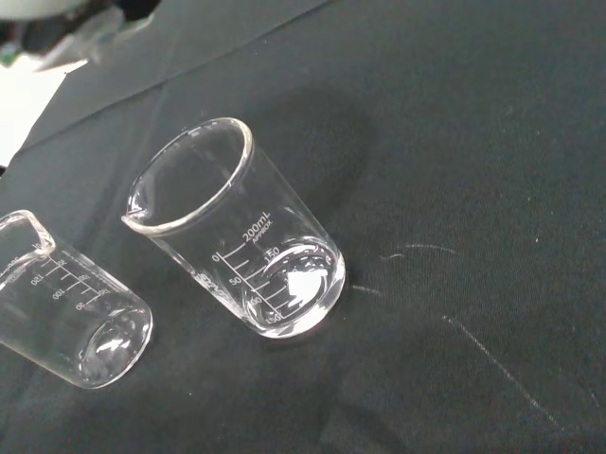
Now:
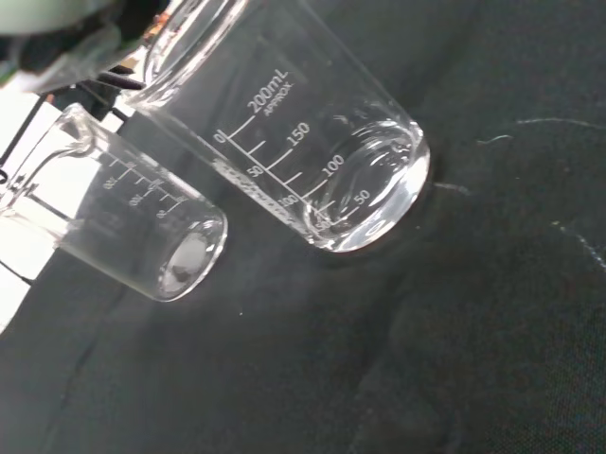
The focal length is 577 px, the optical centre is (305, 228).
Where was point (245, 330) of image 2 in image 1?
[197, 407]
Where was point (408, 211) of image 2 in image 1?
[334, 305]
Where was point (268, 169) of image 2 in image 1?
[246, 280]
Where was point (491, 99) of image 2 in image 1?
[384, 227]
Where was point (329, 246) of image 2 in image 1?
[270, 333]
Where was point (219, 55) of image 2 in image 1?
[229, 203]
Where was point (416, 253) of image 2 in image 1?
[347, 337]
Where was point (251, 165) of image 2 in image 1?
[233, 277]
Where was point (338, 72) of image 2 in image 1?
[294, 209]
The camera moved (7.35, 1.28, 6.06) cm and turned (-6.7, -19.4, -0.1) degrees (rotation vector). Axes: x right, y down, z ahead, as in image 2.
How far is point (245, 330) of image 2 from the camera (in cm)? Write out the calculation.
Match in image 1: (197, 407)
Lens distortion: small
With the camera's turn undone = (197, 407) rotated by (6.7, 19.4, 0.1) degrees = (395, 334)
Disparity in x = 395 − 245 = 150 px
Pixels from centre = 395 − 305 = 90 px
Depth = (focal length × move right − pixels from centre × move ahead) / disparity = (577 × 7.35 − 90 × 6.06) / 150 = (4240.95 − 545.4) / 150 = 3695.55 / 150 = 24.6 cm
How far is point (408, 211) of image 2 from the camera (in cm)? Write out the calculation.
Match in image 1: (334, 305)
Lens distortion: small
With the camera's turn undone = (334, 305) rotated by (6.7, 19.4, 0.1) degrees = (540, 240)
Disparity in x = 540 − 408 = 132 px
Pixels from centre = 540 − 305 = 235 px
Depth = (focal length × move right − pixels from centre × move ahead) / disparity = (577 × 7.35 − 235 × 6.06) / 132 = (4240.95 − 1424.1) / 132 = 2816.85 / 132 = 21.3 cm
